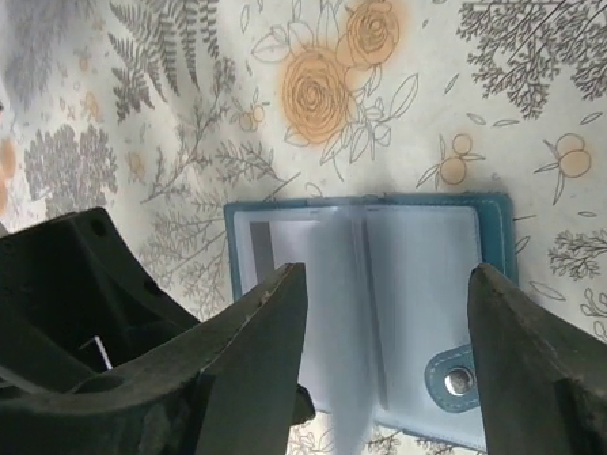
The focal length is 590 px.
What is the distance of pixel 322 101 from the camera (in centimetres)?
26.2

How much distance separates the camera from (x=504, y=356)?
9.9 cm

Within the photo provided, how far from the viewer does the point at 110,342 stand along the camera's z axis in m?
0.24

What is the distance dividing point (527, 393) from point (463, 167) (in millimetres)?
147

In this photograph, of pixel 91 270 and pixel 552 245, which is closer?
pixel 552 245

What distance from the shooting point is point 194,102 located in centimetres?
32.4

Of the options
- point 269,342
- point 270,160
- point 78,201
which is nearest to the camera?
point 269,342

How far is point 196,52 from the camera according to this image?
1.039ft

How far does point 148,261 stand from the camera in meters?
0.38

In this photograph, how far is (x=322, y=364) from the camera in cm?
27.7

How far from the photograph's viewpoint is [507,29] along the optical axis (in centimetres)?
19.7

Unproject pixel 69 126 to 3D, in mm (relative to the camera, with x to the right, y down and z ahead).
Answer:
(-157, -69, 423)

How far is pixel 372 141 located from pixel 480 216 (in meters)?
0.06

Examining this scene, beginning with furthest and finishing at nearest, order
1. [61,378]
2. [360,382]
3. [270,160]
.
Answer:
[270,160], [360,382], [61,378]

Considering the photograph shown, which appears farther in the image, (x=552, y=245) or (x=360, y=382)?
(x=360, y=382)

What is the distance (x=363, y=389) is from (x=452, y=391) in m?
0.05

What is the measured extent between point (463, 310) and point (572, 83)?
9.7 centimetres

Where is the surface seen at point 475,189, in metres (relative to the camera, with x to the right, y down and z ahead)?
(0.066, -0.014, 0.217)

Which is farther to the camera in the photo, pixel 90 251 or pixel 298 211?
pixel 298 211

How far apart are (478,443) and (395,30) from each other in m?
0.17

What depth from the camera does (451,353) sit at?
23.6 cm

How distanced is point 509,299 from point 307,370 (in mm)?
188

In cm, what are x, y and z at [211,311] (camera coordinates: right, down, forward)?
(-5.1, 4.8, 34.7)
